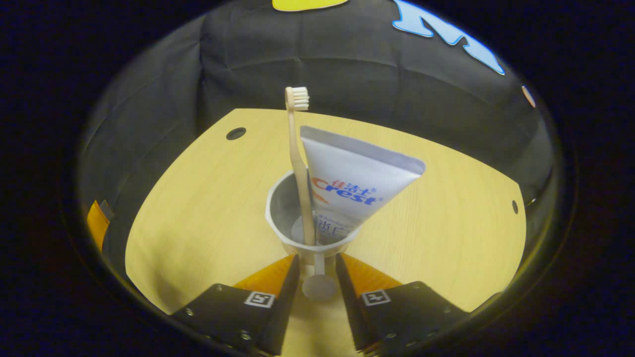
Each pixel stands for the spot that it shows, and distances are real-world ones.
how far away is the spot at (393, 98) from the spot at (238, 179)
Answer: Looks like 48.0cm.
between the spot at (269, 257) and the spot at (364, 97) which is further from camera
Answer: The farther one is the spot at (364, 97).
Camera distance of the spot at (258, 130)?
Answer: The spot at (258, 130) sits about 35.3cm away.
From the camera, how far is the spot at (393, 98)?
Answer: Maybe 37.9cm.
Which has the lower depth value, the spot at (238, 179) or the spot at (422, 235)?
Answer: The spot at (422, 235) is closer to the camera.
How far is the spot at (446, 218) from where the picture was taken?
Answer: Around 21.6cm.
